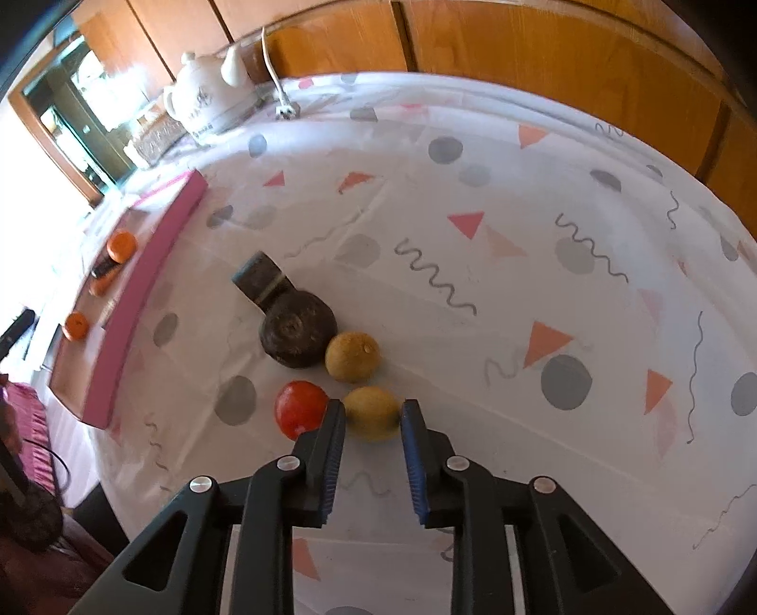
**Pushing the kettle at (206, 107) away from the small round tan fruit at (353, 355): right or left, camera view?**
Left.

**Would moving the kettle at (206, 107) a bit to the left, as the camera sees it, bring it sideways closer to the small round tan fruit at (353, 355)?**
No.

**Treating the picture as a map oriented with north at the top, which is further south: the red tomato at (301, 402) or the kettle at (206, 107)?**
The red tomato.

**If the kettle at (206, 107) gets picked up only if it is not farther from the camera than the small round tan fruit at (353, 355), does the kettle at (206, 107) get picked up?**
No.

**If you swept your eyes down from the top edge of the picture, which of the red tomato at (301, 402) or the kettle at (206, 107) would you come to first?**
The kettle.

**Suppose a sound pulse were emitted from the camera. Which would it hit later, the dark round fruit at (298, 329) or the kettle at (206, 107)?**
The kettle.

